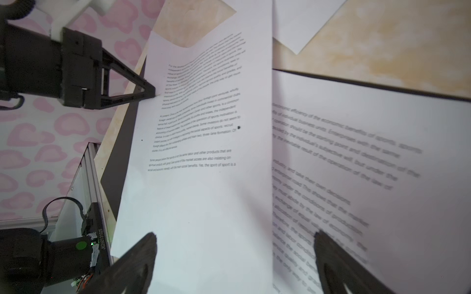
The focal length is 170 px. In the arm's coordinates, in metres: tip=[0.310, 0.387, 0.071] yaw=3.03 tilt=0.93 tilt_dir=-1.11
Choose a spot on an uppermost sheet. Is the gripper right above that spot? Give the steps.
Uppermost sheet: at (197, 190)
Going straight down, the gripper lands at: (270, 227)
Error right in the image ≈ -0.082 m
Error up in the image ≈ 0.030 m
Image right, in the arm's axes = (cos(yaw), sin(yaw)) = (cos(3.03), sin(3.03)) = (-0.994, 0.111)
Image up, in the arm's axes = (-sin(yaw), cos(yaw)) = (-0.111, -0.994)
Move = error right · image right + error up · image up = -0.082 · (-0.994, 0.111) + 0.030 · (-0.111, -0.994) = (0.078, -0.039) m
Target = tip + move = (0.310, 0.387) + (0.078, -0.039) = (0.388, 0.348) m
Length of the move = √(0.078² + (-0.039)²) = 0.087 m
Lined up (within 0.02 m)? 0.087 ≥ 0.02, so no
